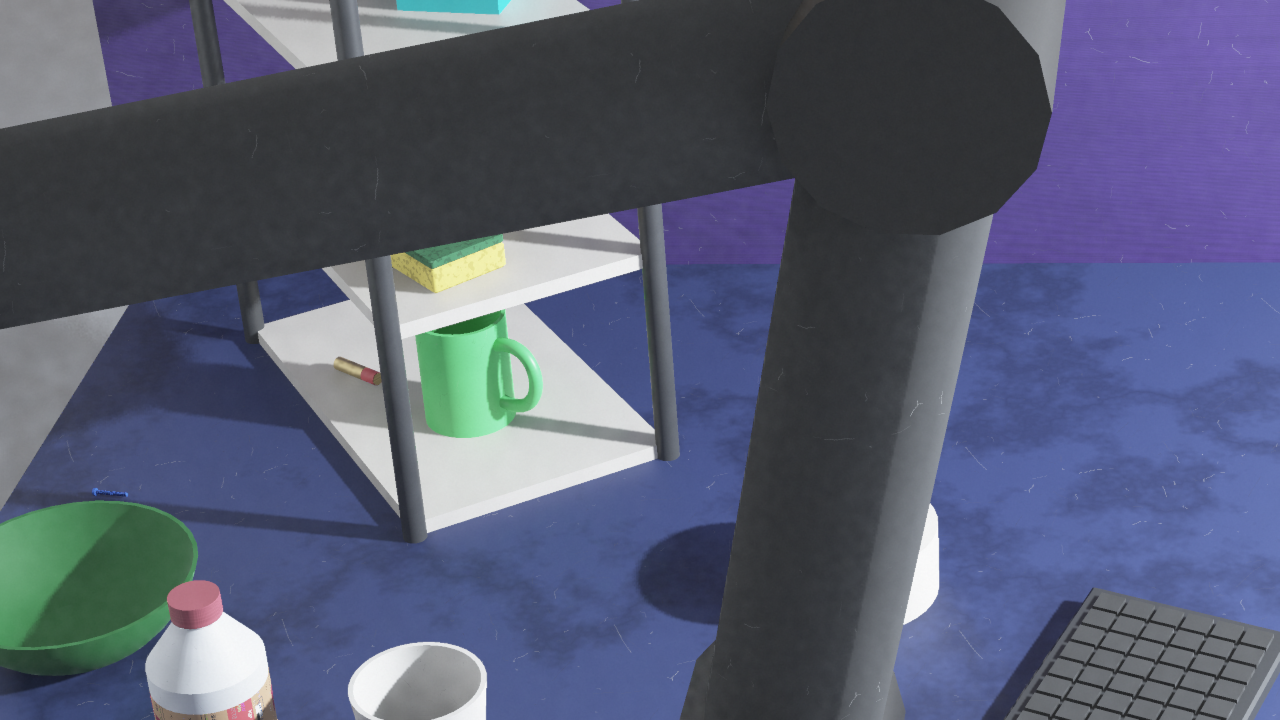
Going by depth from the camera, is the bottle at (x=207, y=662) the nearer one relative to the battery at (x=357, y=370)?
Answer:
Yes.
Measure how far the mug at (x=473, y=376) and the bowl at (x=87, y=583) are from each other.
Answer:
0.31 meters.
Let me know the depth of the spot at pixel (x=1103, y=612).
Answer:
1.61 meters.
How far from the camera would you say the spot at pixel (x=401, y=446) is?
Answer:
1.73 meters.
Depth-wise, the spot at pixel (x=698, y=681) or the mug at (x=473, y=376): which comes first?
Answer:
The spot at pixel (x=698, y=681).
